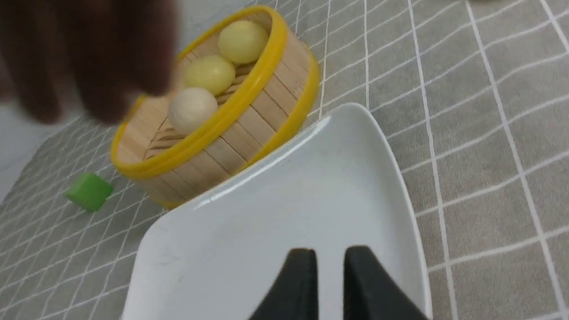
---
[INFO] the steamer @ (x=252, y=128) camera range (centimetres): 44.4
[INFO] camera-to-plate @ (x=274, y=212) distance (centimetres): 39.3
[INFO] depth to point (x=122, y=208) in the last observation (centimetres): 60.5
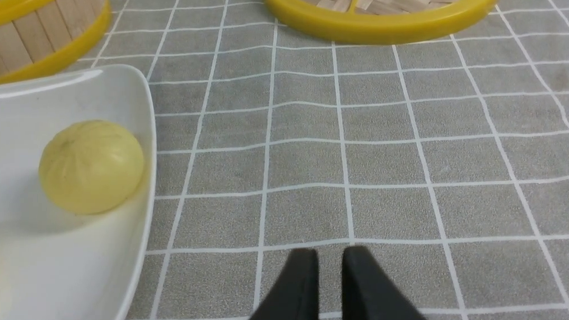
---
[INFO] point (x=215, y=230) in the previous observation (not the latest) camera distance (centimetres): 43.0
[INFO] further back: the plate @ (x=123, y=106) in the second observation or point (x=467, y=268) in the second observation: plate @ (x=123, y=106) in the second observation
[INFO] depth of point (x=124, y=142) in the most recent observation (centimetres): 28.4
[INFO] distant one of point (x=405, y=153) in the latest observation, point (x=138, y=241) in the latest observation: point (x=405, y=153) in the latest observation
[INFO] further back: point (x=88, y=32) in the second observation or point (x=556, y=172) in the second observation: point (x=88, y=32) in the second observation
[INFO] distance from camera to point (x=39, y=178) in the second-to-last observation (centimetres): 95.6
